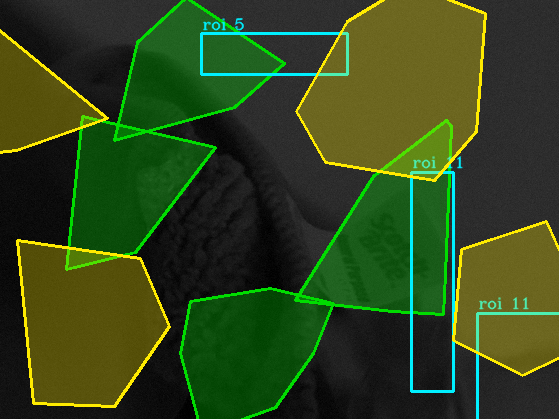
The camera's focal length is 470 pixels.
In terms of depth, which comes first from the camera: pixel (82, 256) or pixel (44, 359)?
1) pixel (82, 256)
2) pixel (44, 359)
2)
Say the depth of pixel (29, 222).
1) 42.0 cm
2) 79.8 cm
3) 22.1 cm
3)
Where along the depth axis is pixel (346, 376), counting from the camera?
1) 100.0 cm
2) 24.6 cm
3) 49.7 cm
3)
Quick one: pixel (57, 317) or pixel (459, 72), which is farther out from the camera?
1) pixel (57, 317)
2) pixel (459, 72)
2)
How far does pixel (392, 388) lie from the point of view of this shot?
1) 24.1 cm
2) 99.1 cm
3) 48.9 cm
3)
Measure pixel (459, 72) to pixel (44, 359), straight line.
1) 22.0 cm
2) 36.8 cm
2)
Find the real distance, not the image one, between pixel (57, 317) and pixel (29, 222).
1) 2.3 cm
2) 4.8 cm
2)
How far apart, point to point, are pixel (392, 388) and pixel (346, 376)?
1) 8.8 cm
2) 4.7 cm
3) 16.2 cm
2)
